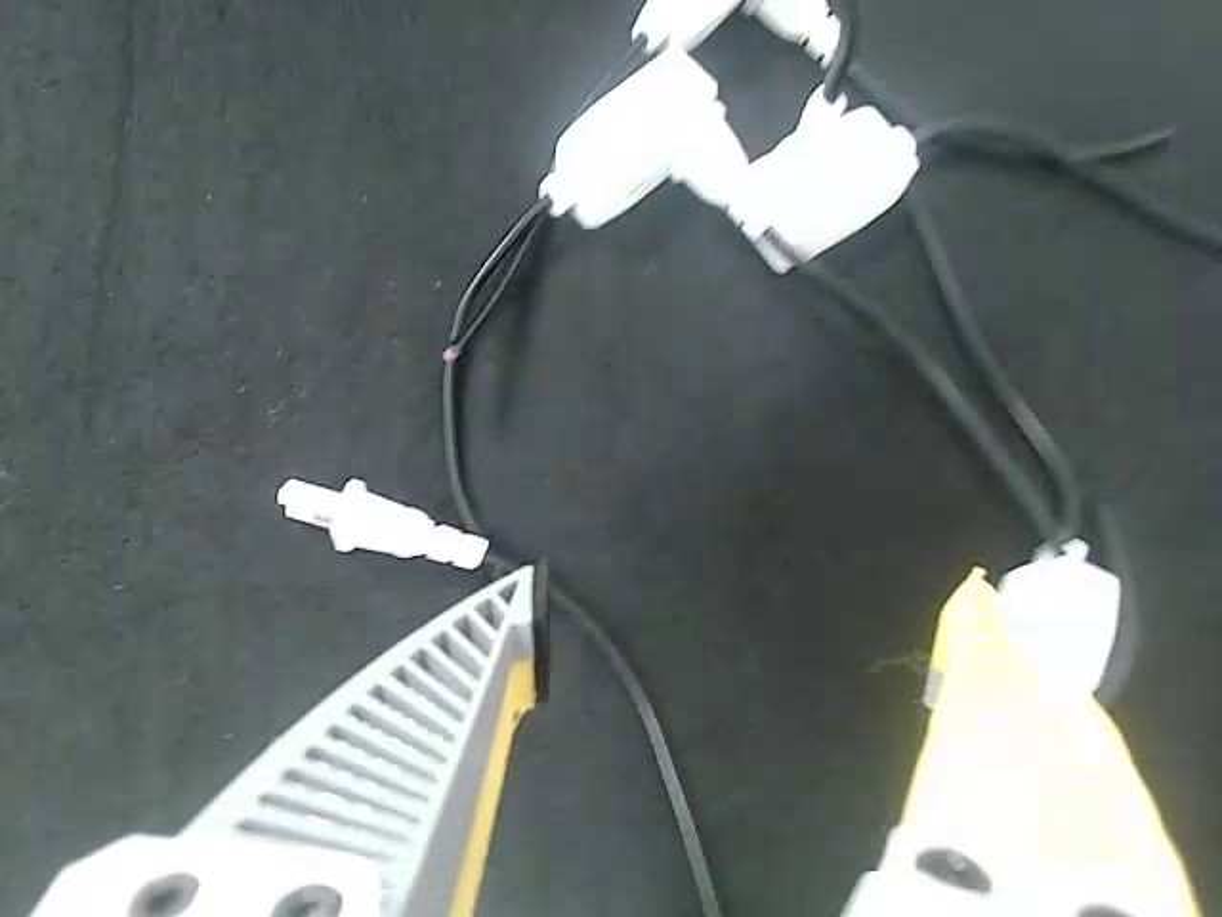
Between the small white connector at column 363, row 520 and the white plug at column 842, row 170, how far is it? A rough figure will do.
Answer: approximately 171 mm
